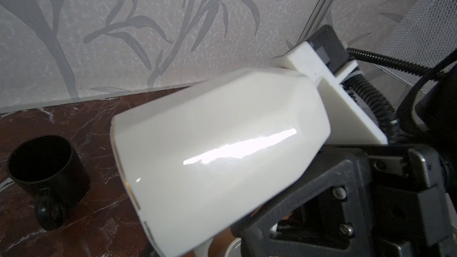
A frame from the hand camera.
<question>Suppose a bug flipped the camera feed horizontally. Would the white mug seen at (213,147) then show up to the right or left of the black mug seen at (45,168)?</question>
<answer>left</answer>
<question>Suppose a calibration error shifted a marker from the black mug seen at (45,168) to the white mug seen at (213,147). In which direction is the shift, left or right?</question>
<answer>right</answer>
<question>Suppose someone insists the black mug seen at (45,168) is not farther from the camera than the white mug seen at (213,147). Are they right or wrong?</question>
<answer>wrong</answer>
